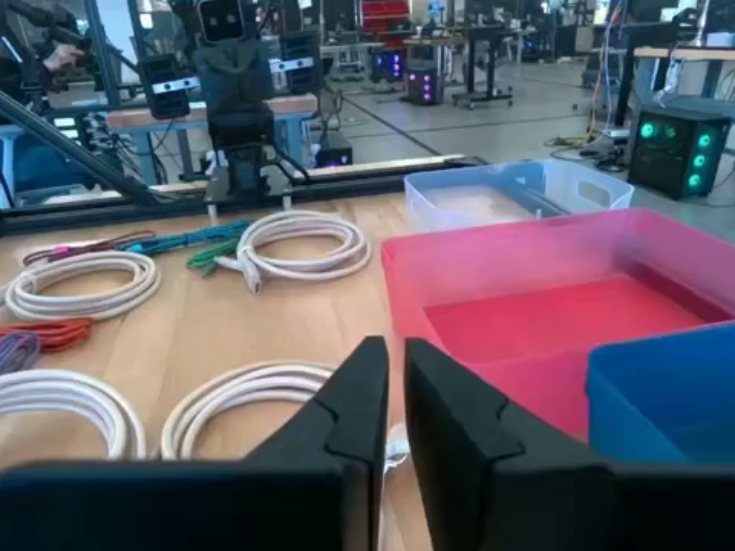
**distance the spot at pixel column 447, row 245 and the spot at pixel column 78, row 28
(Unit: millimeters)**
about 2053 mm

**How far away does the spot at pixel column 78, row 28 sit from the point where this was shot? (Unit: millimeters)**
about 1841 mm

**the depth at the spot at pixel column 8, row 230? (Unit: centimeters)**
about 67.0 cm

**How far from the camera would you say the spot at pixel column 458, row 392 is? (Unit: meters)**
about 0.078 m

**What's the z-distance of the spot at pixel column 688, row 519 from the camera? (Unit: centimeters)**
about 3.5 cm

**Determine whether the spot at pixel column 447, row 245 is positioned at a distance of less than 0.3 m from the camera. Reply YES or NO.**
NO

